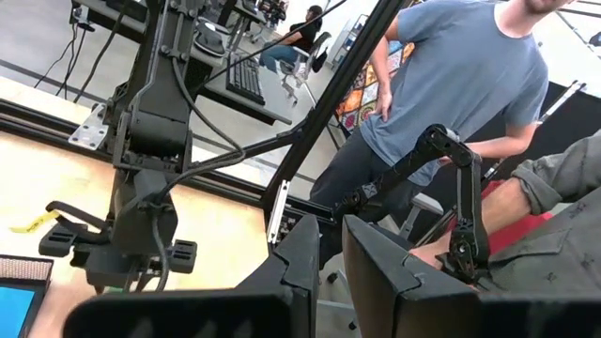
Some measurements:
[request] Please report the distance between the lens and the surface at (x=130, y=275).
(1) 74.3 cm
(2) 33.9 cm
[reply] (2)
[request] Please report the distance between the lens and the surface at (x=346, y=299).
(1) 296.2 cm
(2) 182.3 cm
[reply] (2)
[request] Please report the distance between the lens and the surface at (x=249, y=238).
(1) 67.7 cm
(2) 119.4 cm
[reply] (1)
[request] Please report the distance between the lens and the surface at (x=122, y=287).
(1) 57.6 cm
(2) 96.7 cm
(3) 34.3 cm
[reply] (3)
